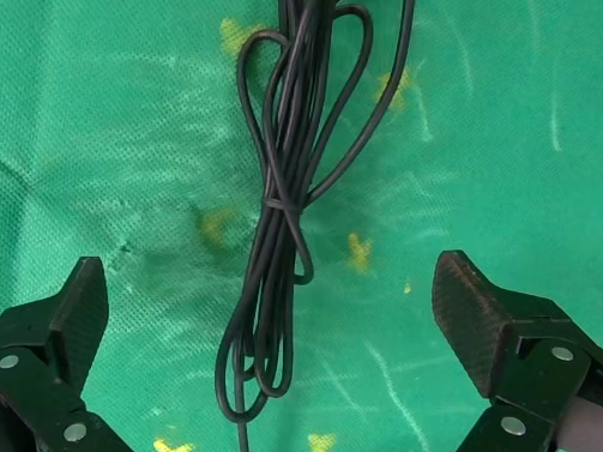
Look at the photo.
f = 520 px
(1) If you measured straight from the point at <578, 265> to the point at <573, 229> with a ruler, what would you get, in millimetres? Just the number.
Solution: 17
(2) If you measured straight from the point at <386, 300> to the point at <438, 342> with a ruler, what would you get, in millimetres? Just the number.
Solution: 32
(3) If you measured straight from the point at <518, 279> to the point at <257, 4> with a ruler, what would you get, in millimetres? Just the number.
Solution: 150
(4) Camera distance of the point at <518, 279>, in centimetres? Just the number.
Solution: 22
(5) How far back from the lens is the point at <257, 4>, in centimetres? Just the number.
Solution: 16
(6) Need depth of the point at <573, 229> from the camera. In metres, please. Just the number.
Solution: 0.23
